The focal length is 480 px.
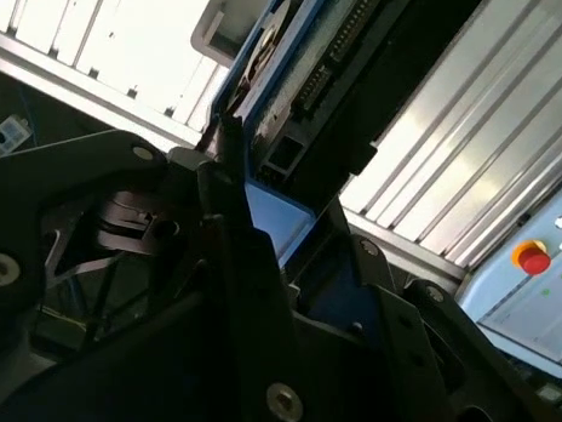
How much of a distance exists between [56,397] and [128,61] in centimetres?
42.9

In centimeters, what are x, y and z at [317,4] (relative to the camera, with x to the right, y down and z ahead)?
(1.0, -5.6, 13.0)

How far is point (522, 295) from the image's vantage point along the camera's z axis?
589 millimetres

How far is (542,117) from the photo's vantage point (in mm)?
506

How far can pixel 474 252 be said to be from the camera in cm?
58.9

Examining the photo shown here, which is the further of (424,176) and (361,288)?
(424,176)

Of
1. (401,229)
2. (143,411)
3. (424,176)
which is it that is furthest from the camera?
(401,229)

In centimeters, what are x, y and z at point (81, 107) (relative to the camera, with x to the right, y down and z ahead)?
(-19.4, -10.1, 45.1)

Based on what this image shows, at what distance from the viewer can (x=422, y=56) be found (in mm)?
107

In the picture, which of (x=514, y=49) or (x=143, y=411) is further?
(x=514, y=49)

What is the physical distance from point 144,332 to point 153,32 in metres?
0.408

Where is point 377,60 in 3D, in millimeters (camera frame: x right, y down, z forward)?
(21, -33, 107)

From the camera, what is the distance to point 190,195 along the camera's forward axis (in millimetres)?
111

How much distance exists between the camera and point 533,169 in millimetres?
537

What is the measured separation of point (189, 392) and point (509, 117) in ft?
1.684

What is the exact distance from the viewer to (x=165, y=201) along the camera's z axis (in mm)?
107

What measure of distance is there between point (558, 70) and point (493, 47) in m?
0.073

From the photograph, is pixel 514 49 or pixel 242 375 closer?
pixel 242 375

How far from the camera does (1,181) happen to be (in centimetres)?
7.7

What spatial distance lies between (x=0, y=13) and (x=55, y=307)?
4.362 feet

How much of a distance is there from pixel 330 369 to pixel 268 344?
0.017 meters

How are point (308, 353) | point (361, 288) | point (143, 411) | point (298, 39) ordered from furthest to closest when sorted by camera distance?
point (298, 39), point (361, 288), point (308, 353), point (143, 411)

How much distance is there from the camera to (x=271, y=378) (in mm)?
67
